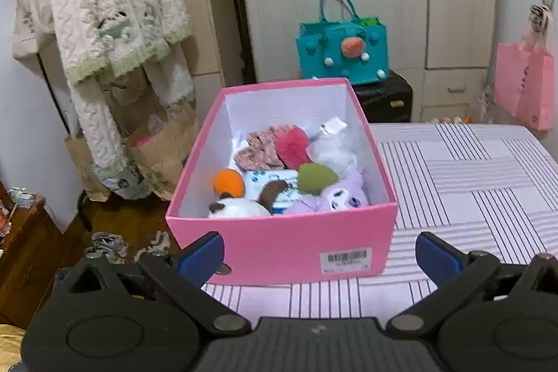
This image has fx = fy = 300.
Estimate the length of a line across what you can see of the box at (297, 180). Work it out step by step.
Actual size ≈ 20.3 cm
Opposite edges: (174, 192), (386, 173)
Size in the image = sqrt((386 - 174)^2 + (192 - 173)^2) = 213 px
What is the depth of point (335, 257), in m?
0.273
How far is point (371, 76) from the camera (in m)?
0.974
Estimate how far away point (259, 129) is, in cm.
49.2
